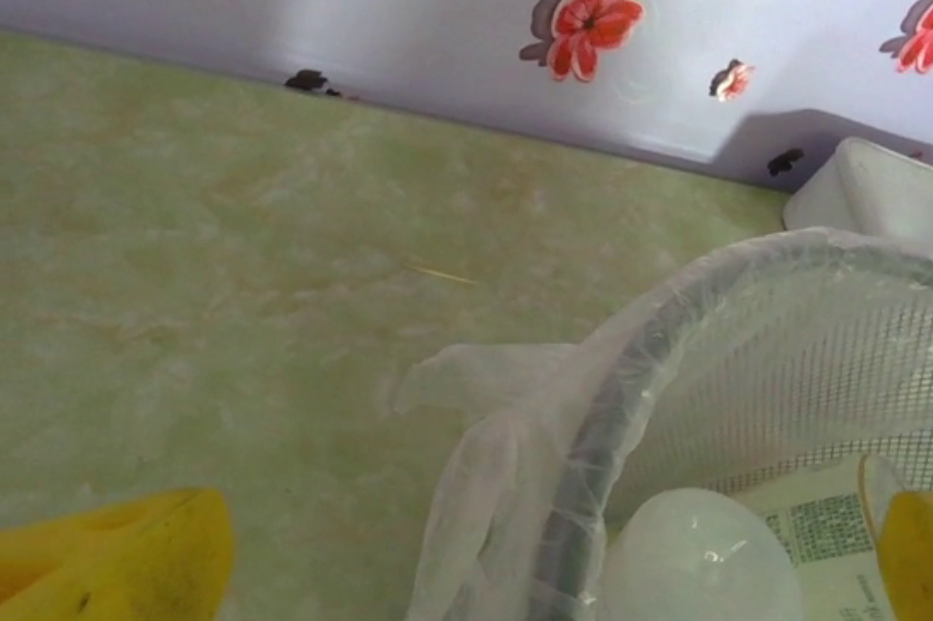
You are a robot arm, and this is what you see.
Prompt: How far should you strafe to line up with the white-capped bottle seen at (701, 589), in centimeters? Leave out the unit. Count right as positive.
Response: 4.2

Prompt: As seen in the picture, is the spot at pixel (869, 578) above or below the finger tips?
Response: below

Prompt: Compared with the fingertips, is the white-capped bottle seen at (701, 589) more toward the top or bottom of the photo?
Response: bottom

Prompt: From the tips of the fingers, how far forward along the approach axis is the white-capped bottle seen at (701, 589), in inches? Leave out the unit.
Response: 2.1

